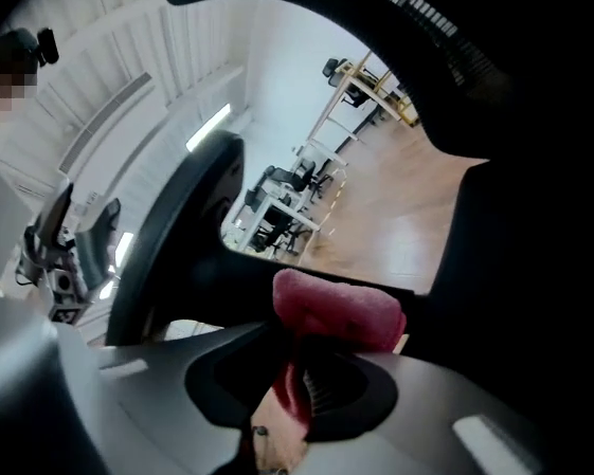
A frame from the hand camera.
What distance separates the point at (x=381, y=211) from the camera? [centimeters]

Approximately 100 centimeters

Is the point at (x=364, y=129) further back in the scene than the point at (x=239, y=218)?

No

If I'm looking through this camera, how far away is the point at (x=247, y=215)? [centimeters]

Approximately 390 centimeters

